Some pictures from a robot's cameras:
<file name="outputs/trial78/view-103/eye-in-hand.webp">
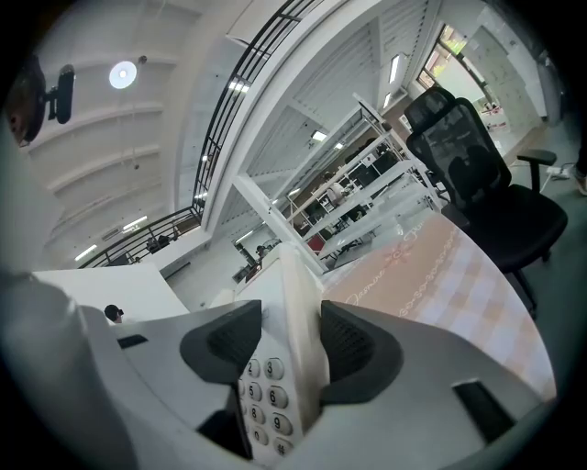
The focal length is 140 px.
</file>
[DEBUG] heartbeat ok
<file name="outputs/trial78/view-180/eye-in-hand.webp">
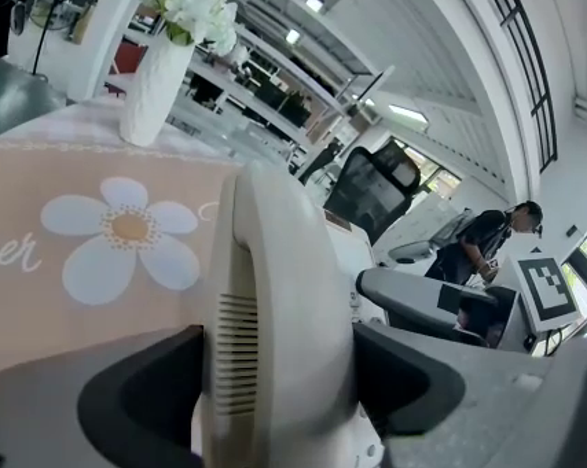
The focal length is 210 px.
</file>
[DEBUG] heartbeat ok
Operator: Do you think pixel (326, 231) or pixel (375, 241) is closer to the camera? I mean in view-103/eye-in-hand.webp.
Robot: pixel (375, 241)
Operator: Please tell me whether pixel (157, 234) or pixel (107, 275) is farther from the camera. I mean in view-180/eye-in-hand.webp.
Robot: pixel (157, 234)
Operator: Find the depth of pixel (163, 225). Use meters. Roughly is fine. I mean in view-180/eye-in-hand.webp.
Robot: 0.2
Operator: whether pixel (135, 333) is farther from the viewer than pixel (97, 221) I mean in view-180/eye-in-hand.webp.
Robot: No
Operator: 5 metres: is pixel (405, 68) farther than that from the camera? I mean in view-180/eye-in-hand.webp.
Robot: No
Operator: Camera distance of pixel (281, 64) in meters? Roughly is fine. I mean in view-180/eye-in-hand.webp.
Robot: 1.3
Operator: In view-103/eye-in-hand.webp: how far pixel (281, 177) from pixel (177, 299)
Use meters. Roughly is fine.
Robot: 4.0
